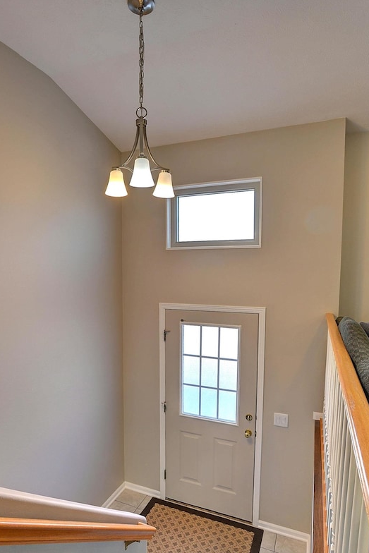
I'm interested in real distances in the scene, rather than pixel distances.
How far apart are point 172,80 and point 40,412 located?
2.59 metres

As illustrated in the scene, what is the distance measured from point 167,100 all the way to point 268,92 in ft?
2.46

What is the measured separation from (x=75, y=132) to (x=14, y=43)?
2.32ft

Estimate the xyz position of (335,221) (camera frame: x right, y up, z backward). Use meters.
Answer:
(1.19, 0.43, -2.60)

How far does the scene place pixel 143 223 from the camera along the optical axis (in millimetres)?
3219

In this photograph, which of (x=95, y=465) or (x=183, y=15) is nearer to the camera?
(x=183, y=15)

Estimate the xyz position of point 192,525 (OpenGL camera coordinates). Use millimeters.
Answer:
(71, -2302, -2782)

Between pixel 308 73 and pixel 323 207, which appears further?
pixel 323 207

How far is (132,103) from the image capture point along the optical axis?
2595 mm

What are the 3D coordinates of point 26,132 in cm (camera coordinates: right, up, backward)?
(-109, 99, -222)

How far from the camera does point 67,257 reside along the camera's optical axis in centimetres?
257

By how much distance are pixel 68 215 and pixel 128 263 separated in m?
0.87

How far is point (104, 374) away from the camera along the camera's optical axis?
302 centimetres

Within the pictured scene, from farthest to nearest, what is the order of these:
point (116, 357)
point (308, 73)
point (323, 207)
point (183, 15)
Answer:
point (116, 357) → point (323, 207) → point (308, 73) → point (183, 15)

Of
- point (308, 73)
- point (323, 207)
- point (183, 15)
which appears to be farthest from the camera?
point (323, 207)

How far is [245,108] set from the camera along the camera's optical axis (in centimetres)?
257

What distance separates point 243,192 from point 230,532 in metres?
3.05

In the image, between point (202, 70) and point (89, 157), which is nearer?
point (202, 70)

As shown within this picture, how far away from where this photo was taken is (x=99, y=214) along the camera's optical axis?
2967mm

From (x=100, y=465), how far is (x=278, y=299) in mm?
2311

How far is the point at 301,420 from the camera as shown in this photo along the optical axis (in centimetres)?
270

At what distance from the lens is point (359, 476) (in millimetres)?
656

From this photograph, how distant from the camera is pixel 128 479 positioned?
10.9 ft
